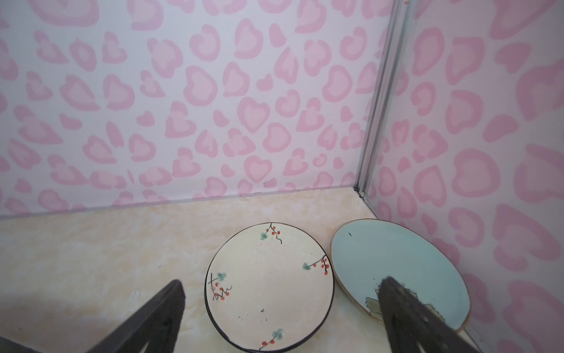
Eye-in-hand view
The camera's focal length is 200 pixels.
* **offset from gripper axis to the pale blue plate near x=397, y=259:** 8.4 inches right, then 7.7 inches down
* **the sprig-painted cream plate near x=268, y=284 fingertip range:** 9.7 inches
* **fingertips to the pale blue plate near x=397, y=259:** 13.6 inches
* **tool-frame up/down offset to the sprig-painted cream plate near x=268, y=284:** 7.7 inches down
